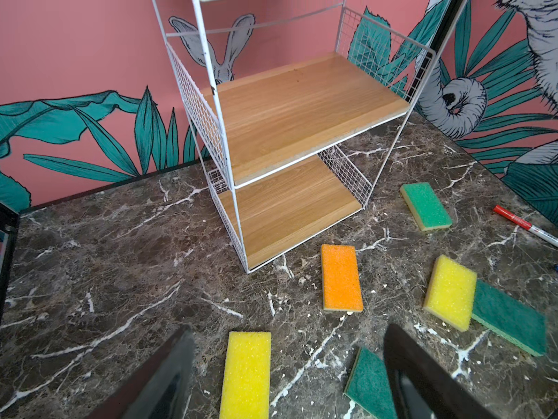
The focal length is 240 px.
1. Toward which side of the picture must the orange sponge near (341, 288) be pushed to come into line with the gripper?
left
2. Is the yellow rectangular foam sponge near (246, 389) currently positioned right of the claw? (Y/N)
N
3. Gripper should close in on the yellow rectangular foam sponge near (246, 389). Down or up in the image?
down
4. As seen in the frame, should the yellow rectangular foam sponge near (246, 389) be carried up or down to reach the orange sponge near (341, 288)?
up
